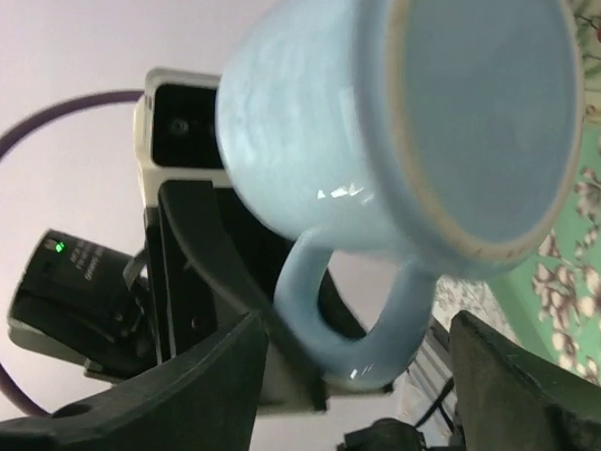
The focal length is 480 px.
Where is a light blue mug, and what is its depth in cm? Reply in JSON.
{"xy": [401, 97], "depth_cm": 9.9}
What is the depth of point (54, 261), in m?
0.246
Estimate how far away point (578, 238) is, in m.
0.379
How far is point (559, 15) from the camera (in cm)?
12.0
